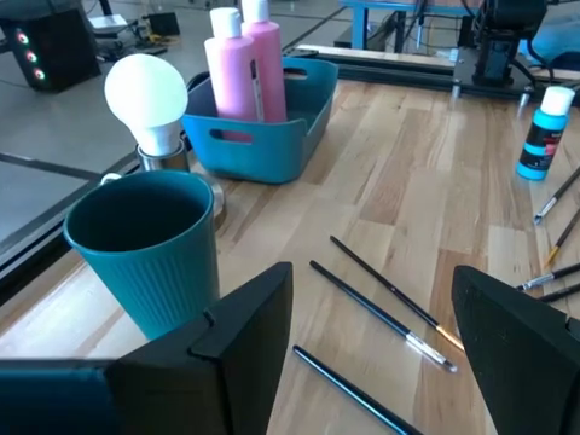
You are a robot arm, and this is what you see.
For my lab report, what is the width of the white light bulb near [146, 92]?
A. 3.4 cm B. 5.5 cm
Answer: B
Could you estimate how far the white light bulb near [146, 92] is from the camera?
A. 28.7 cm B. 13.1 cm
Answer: A
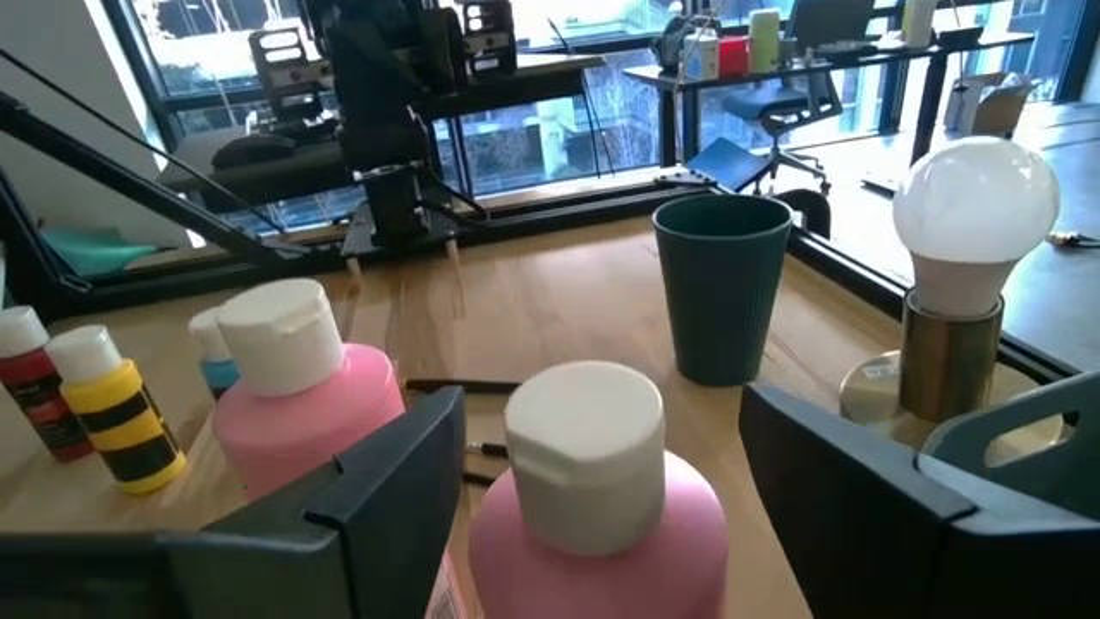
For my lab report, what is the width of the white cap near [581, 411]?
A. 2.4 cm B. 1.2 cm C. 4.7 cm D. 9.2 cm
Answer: A
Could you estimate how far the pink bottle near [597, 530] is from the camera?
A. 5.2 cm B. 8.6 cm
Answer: B
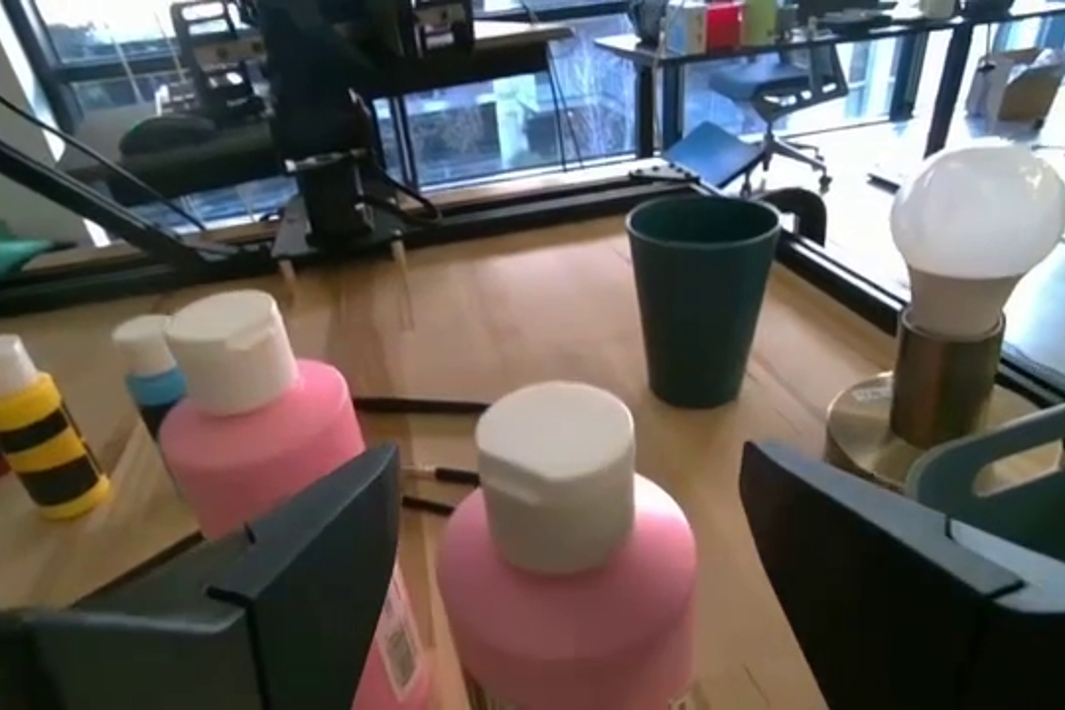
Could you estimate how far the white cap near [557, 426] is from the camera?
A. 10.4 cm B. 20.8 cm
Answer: A
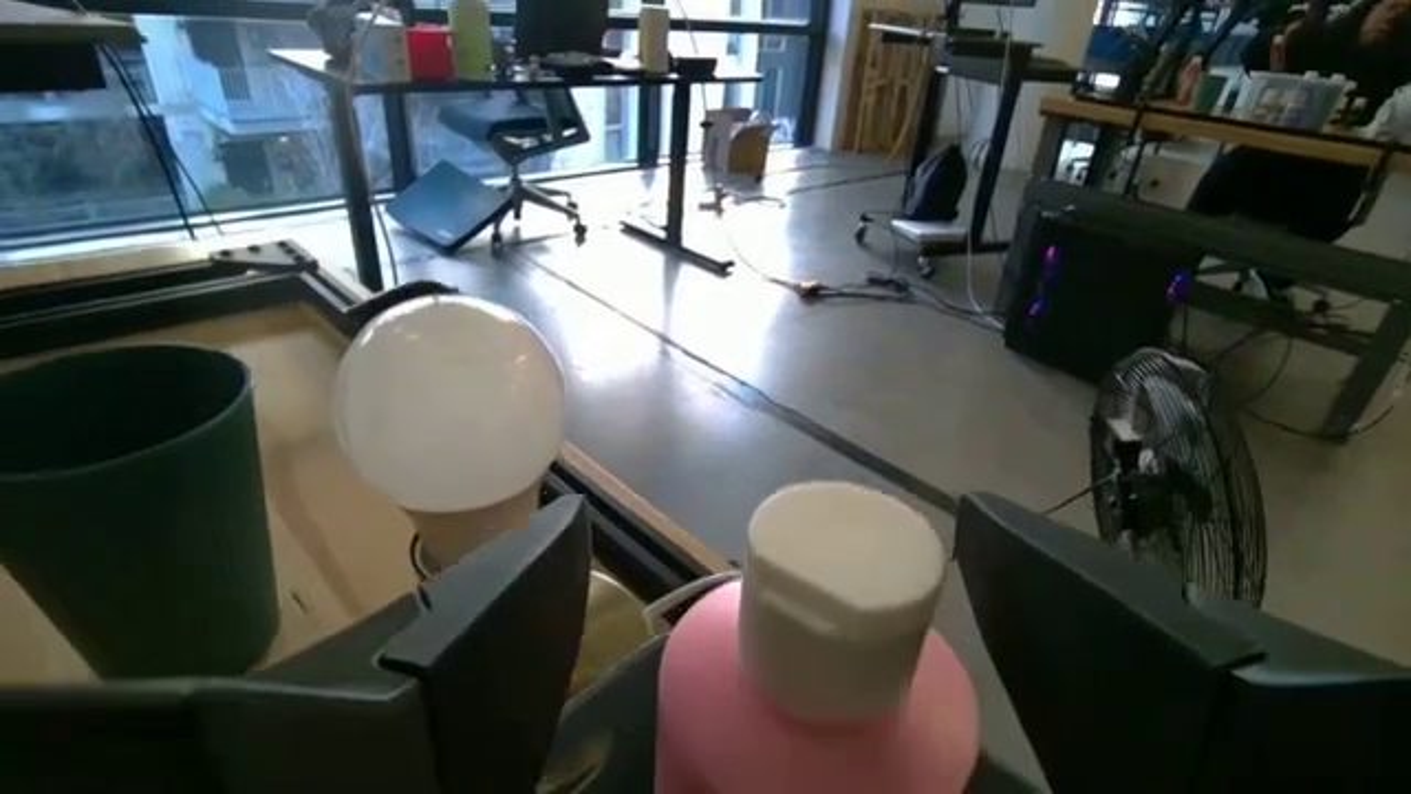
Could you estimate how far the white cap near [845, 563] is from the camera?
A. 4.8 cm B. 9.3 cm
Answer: B
